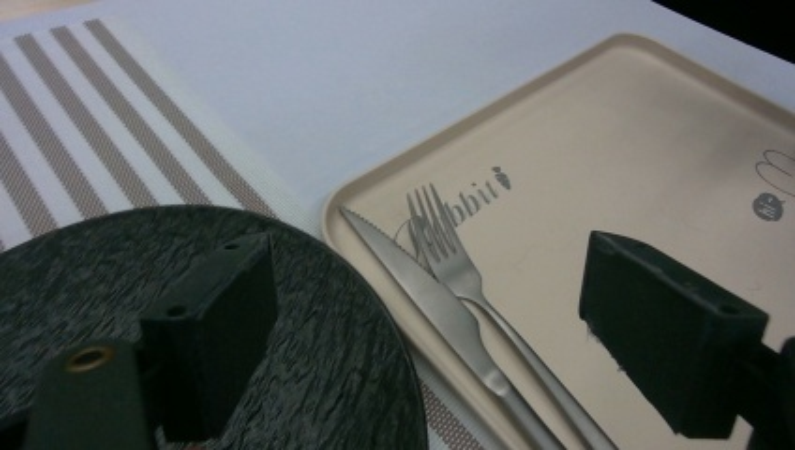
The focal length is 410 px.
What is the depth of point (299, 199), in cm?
24.2
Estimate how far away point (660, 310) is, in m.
0.07
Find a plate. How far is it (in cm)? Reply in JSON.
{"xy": [332, 398], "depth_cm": 16.4}
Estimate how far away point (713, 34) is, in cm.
44.0
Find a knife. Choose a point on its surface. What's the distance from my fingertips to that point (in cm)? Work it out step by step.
Where the fingertips would meet: pixel (432, 252), depth ~ 11.4 cm
Knife: pixel (443, 308), depth ~ 20.6 cm
Forward = object depth - fingertip depth = 20.6 - 11.4 = 9.2 cm
Right of the fingertips ~ 1.4 cm
Down from the fingertips ~ 3.5 cm
Straight-line distance = sqrt(forward**2 + right**2 + down**2) = sqrt(9.2**2 + 1.4**2 + 3.5**2) = 9.9 cm
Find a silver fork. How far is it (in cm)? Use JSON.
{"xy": [432, 227], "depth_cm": 23.7}
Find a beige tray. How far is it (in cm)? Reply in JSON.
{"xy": [638, 150], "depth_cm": 30.6}
